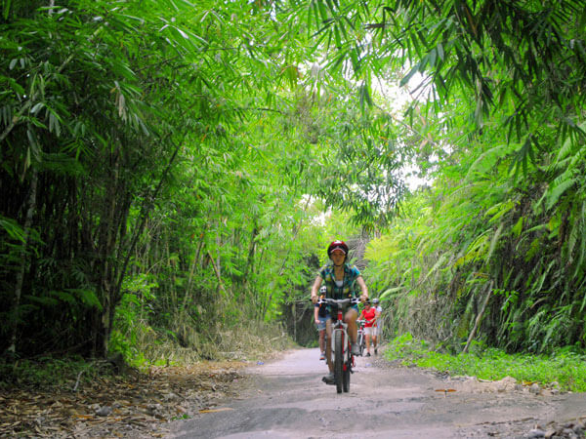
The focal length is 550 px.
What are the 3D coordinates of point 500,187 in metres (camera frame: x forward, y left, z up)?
(8.24, -3.15, 0.48)

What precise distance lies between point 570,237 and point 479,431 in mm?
3759

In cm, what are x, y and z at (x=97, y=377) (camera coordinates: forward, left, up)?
(587, 202, -163)

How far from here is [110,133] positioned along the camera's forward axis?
18.1 feet

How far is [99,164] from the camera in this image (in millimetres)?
5782

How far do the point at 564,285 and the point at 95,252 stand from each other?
602 cm

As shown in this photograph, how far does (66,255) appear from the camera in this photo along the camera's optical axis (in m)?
5.95

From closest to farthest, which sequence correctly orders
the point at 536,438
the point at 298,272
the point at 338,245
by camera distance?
the point at 536,438
the point at 338,245
the point at 298,272

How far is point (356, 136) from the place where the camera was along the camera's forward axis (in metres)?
11.2

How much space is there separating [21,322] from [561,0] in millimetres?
5116

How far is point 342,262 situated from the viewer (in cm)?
673

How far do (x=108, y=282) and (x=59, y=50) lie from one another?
3037mm

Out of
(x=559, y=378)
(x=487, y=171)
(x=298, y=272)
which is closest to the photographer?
(x=559, y=378)

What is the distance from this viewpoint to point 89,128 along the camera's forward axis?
15.8ft

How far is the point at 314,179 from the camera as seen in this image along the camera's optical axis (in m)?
12.1

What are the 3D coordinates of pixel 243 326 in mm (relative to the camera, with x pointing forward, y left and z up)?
(16177, 1421, -3102)

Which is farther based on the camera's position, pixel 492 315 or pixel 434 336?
pixel 434 336

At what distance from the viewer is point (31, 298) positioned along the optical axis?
5103 millimetres

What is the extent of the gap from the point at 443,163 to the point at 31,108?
335 inches

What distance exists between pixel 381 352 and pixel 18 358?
1162 centimetres

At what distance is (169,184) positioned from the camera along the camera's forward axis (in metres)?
6.93

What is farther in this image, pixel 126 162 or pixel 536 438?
pixel 126 162

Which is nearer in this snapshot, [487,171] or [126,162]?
[126,162]
